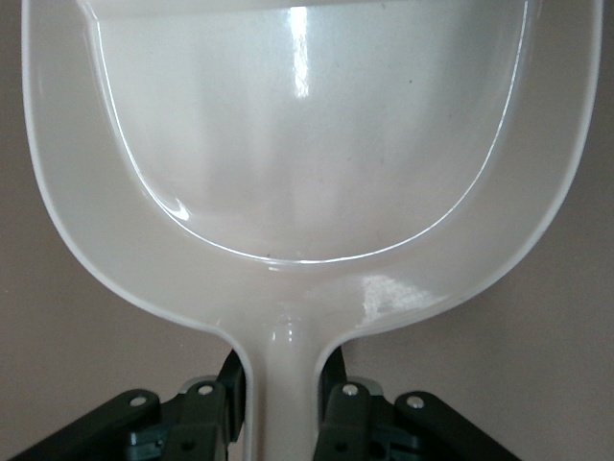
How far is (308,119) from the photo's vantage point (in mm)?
188

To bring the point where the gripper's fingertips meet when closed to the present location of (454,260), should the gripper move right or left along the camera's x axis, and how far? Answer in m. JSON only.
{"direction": "right", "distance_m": 0.075}

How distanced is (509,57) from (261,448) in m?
0.20

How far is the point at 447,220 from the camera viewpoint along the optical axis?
18.4 centimetres

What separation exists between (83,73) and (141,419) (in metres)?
0.17

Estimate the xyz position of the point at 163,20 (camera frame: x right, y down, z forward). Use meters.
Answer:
(-0.074, -0.107, 0.185)

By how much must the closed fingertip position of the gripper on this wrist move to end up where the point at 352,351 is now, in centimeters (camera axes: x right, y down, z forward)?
(3.6, 0.7, 5.7)

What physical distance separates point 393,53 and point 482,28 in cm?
4.3

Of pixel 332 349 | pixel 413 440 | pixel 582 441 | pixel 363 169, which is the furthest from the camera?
pixel 582 441

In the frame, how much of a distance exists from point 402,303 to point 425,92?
10.4cm

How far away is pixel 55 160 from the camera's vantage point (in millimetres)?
157

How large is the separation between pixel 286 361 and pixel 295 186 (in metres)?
0.09

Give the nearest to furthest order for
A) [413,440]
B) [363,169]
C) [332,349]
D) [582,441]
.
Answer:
[413,440]
[332,349]
[363,169]
[582,441]

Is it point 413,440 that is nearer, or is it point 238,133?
point 413,440

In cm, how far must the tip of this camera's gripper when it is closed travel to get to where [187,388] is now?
5.2

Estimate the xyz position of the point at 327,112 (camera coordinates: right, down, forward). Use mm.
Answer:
(9, -61, 187)

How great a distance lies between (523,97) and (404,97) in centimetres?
5.5

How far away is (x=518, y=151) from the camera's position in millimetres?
172

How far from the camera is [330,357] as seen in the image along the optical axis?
142 millimetres

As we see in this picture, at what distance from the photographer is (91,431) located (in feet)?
0.32

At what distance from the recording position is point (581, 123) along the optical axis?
159 millimetres

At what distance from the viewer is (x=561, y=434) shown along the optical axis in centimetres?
22.1

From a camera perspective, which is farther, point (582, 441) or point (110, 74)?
point (582, 441)

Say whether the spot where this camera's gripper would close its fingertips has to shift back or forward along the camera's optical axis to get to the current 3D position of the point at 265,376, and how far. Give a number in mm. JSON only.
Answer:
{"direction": "back", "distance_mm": 26}

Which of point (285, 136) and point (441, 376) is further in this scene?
point (441, 376)

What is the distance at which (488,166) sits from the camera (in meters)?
0.18

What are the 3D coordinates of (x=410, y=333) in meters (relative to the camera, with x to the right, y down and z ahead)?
(0.059, 0.058, 0.217)
